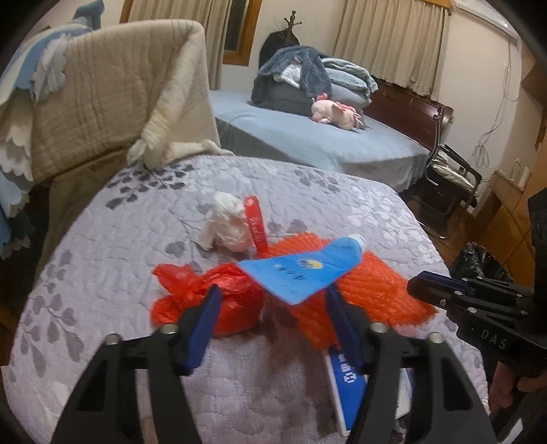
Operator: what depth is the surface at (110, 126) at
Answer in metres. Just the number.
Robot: 0.273
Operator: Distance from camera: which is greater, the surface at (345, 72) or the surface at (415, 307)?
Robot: surface at (345, 72)
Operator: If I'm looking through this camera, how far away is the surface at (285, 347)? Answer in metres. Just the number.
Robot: 0.152
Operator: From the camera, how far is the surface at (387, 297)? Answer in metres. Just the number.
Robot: 0.126
